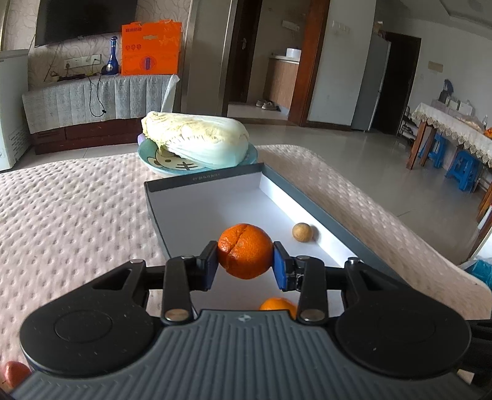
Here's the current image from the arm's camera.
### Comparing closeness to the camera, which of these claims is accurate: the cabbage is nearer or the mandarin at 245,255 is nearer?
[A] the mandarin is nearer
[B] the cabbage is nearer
A

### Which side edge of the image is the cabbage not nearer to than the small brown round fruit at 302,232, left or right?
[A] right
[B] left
A

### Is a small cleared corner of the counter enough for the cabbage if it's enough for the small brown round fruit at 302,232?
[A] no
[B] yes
A

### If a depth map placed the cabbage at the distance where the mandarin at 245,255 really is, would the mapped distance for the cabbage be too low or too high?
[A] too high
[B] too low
B

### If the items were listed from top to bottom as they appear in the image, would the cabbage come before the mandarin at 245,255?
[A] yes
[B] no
A

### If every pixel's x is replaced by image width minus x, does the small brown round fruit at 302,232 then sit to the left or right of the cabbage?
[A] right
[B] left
B

